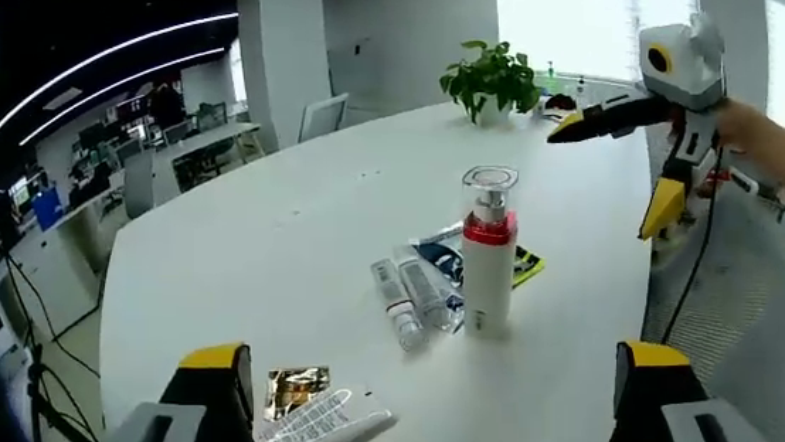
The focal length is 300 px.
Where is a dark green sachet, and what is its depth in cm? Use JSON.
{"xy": [524, 268], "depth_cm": 36.1}
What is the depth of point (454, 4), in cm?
234.4
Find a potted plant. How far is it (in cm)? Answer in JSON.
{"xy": [492, 81], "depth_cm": 96.1}
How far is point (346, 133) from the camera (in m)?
1.159
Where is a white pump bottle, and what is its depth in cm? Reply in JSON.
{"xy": [488, 262], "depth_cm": 22.8}
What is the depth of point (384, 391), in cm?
22.9
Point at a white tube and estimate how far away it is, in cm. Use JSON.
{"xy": [315, 432], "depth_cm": 17.1}
